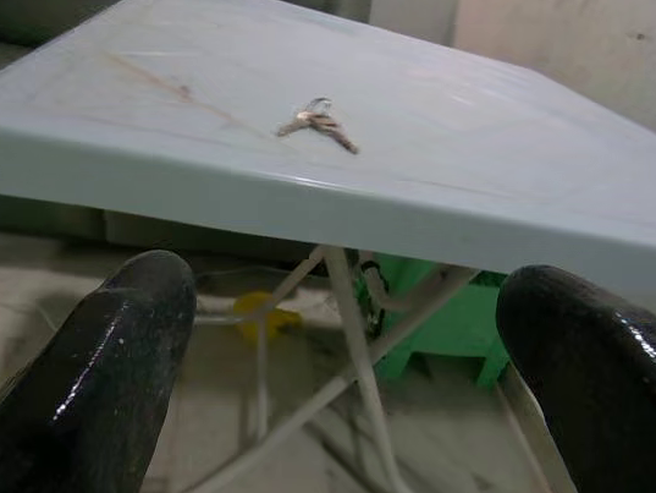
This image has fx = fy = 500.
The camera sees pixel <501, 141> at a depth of 49 cm.
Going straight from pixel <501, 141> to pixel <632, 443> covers 46 cm.
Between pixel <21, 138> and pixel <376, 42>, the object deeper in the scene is pixel <376, 42>.
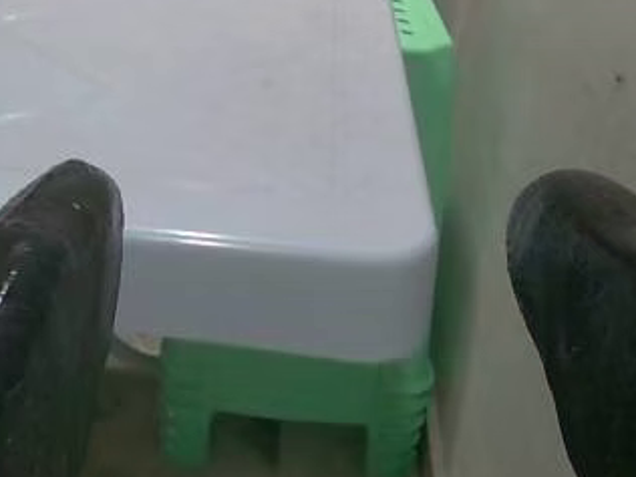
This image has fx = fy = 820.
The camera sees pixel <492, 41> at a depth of 99 cm.
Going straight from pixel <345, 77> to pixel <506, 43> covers 61 cm.
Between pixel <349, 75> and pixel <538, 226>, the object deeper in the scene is pixel <349, 75>.
